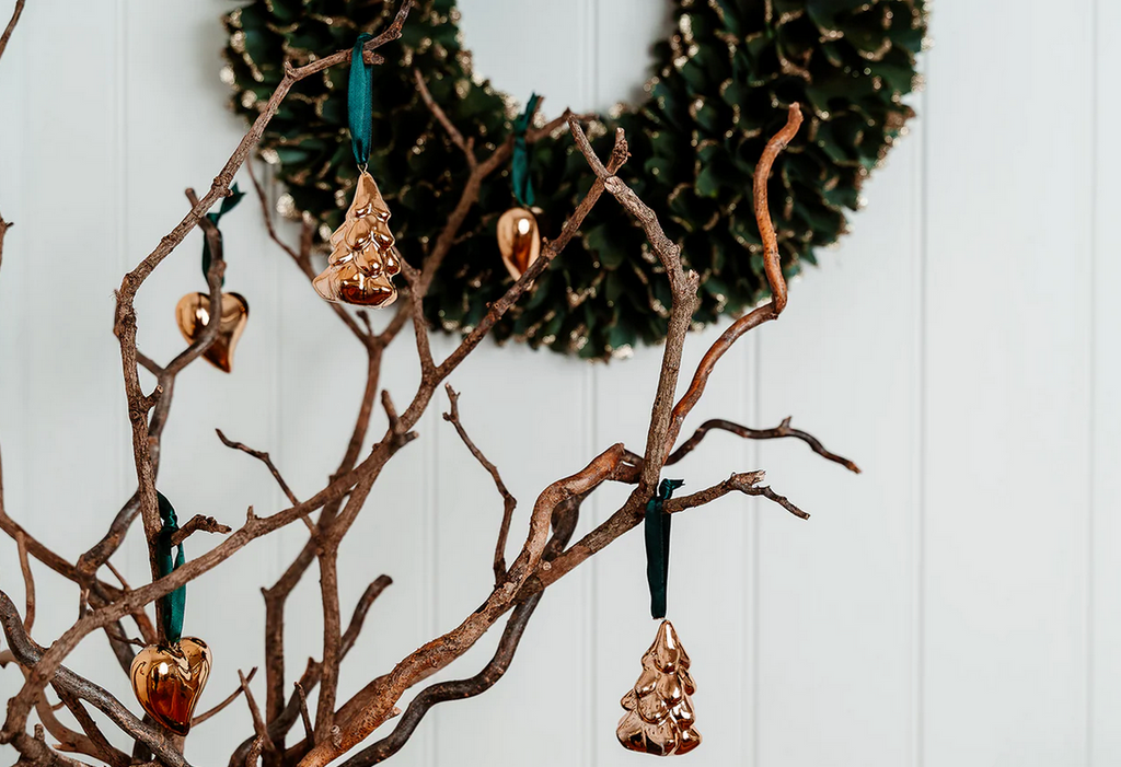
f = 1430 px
the brown twig at (771, 268) camera depth: 0.72 m
the spot at (717, 291) or the shiny metallic ornament at (660, 701) farther away: the spot at (717, 291)
the ornament hanging from branch at (365, 212) depth: 0.74 m
